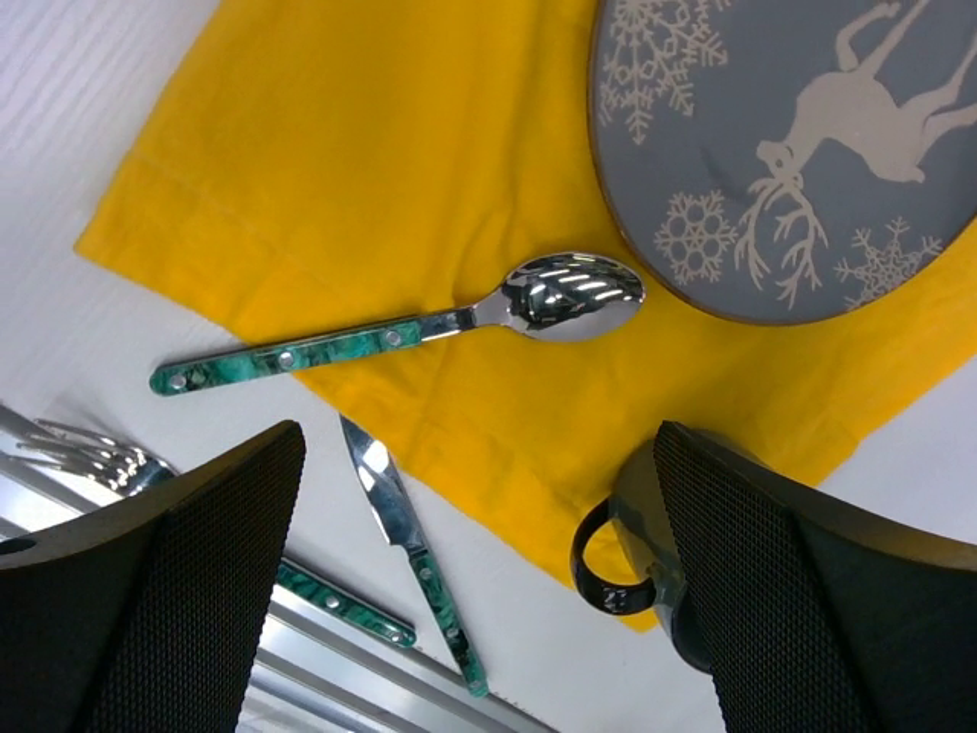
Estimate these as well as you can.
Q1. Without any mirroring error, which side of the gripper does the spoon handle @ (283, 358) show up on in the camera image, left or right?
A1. left

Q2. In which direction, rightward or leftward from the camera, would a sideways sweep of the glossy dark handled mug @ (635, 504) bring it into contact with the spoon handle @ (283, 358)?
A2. leftward

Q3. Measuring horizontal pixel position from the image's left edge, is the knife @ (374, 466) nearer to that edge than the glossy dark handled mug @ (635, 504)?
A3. yes

